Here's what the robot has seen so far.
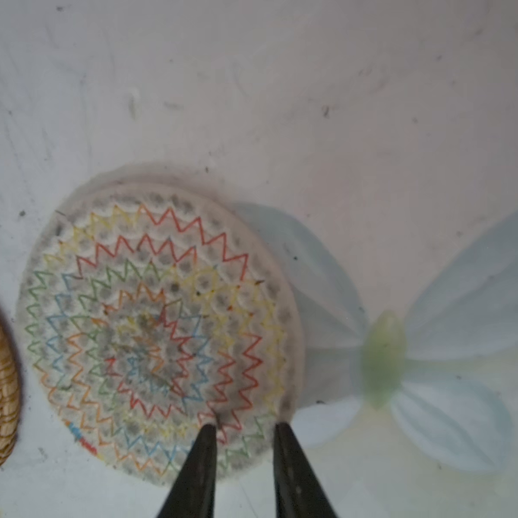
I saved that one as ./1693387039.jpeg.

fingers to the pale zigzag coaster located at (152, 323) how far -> 5 centimetres
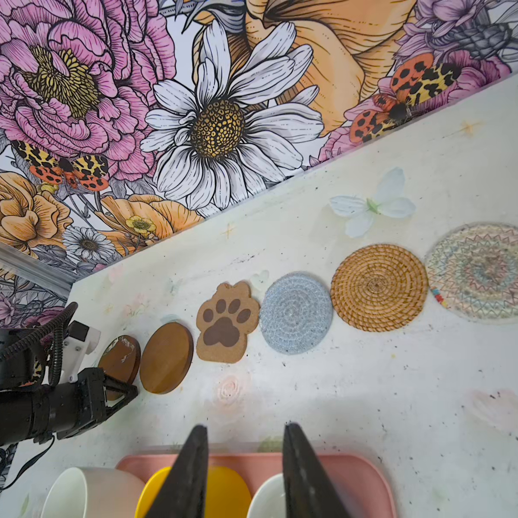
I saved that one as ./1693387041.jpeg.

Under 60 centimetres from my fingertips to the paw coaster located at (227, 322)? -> yep
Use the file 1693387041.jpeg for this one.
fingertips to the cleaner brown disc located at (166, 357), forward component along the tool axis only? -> 31 centimetres
